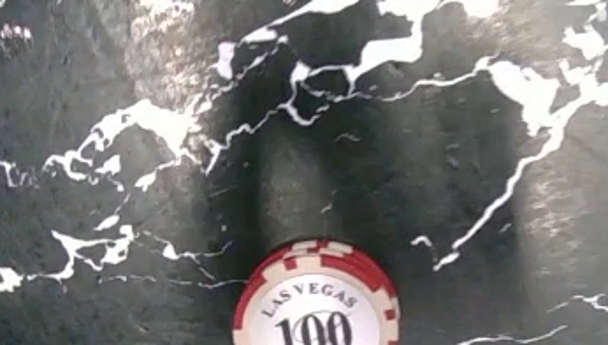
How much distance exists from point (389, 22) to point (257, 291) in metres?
0.07

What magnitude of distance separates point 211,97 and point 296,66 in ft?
0.07

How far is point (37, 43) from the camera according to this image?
18.3 cm

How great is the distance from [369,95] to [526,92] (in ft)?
0.12

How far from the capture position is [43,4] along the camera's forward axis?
0.18 meters

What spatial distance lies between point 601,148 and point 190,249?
0.337 feet

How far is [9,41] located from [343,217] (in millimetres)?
84

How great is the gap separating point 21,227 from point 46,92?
0.03 meters

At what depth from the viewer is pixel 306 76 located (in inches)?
7.07

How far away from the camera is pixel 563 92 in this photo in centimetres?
17.5

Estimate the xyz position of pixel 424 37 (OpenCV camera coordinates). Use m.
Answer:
(0.028, -0.030, 0.175)

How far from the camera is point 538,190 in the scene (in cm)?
18.1

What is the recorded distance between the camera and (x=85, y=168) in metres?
0.19

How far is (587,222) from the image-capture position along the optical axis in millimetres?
182

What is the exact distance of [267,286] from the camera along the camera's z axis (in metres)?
0.18

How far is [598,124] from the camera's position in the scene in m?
0.18

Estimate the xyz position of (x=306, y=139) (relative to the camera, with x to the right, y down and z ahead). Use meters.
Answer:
(0.001, -0.007, 0.183)

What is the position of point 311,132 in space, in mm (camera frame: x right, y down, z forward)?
(2, -9, 182)
